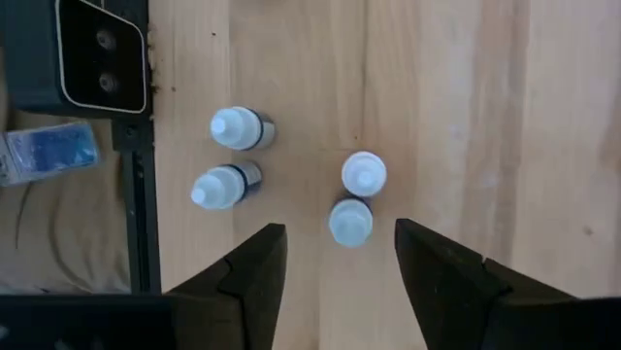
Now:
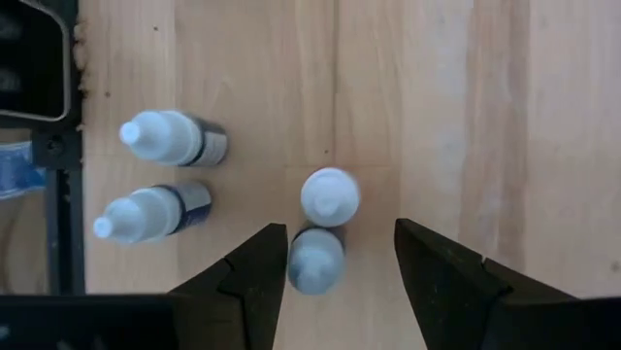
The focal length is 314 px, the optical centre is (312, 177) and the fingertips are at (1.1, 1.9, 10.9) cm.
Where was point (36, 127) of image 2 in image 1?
[117, 118]
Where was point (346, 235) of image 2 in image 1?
[374, 204]
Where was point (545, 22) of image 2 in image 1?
[539, 30]
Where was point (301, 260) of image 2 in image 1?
[340, 221]
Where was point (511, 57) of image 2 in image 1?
[511, 59]
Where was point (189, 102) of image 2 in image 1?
[242, 95]
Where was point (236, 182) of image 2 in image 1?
[281, 162]
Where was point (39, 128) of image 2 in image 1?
[119, 119]
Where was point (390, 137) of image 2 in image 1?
[409, 126]
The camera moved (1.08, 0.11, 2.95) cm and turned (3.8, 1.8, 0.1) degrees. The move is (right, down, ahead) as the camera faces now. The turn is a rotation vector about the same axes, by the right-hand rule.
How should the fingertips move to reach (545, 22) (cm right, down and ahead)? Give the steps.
Match in image 1: (539, 30)
Lens distortion: small
With the camera's turn undone = (539, 30) rotated by (-3.8, -1.8, -0.1) degrees = (518, 57)
Shift in y = 57 - 22 = 35 px
Pixels from centre = 57 - 177 = -120 px
Depth = (focal length * move down - pixels from centre * move ahead) / shift = (314 * 0.11 - (-120) * 2.95) / 35 = (34.54 - (-354)) / 35 = 388.54 / 35 = 11.1 cm
Right of the camera ≈ 8.4 cm
Down from the camera ≈ -5.5 cm
From the fingertips = (right, down, depth) - fingertips = (8.4, -5.5, 11.1) - (1.1, 1.9, 10.9) = (7.3, -7.4, 0.2) cm
Would the fingertips close on that exact spot? no
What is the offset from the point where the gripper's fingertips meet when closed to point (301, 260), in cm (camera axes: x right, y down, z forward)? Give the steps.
Match in image 1: (340, 221)
Lens distortion: small
With the camera's turn undone = (340, 221) rotated by (-3.8, -1.8, -0.1) degrees = (330, 242)
Shift in x = 330 - 301 = 29 px
Pixels from centre = 330 - 312 = 18 px
Depth = (focal length * move right - pixels from centre * move ahead) / shift = (314 * 1.08 - 18 * 2.95) / 29 = (339.12 - 53.1) / 29 = 286.02 / 29 = 9.9 cm
Right of the camera = (x - centre x) * depth / focal length = (301 - 312) * 9.9 / 314 = -0.3 cm
Down from the camera = (y - centre y) * depth / focal length = (260 - 177) * 9.9 / 314 = 2.6 cm
From the fingertips = (right, down, depth) - fingertips = (-0.3, 2.6, 9.9) - (1.1, 1.9, 10.9) = (-1.4, 0.7, -1.0) cm
Would the fingertips close on that exact spot? yes
